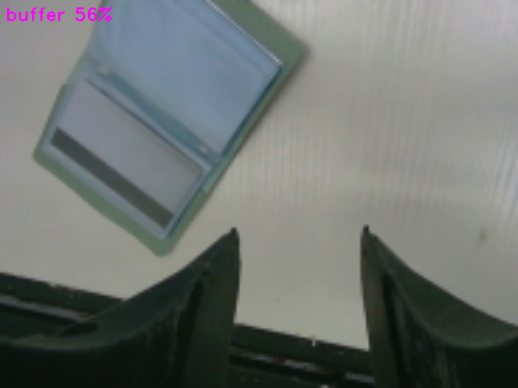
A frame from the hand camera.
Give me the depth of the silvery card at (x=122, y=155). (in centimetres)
26.4 centimeters
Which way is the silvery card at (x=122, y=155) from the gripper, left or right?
left
